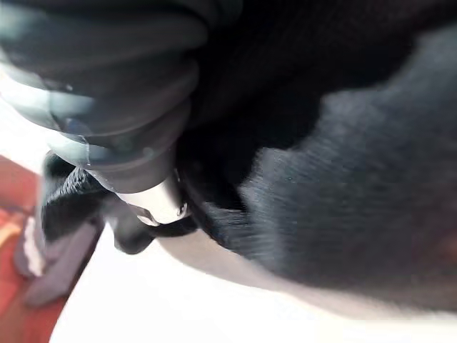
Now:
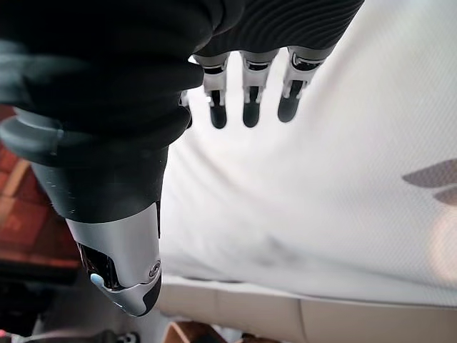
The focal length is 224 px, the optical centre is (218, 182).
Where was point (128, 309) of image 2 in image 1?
on the gripper
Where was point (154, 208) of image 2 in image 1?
on the gripper
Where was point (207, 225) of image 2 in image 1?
out of view
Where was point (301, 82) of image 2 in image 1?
moved
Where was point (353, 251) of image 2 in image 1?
out of view
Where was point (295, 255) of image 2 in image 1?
out of view
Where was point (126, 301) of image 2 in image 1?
on the gripper
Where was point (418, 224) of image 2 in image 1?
out of view
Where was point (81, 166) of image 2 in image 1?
on the gripper
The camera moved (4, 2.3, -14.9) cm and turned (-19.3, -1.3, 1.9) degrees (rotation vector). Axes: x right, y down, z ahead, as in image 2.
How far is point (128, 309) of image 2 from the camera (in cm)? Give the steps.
In image 1: it moves with the camera, so can't triangulate
Depth by eye: about 9.2 cm
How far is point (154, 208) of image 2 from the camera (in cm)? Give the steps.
In image 1: it moves with the camera, so can't triangulate
Depth by eye: about 7.5 cm
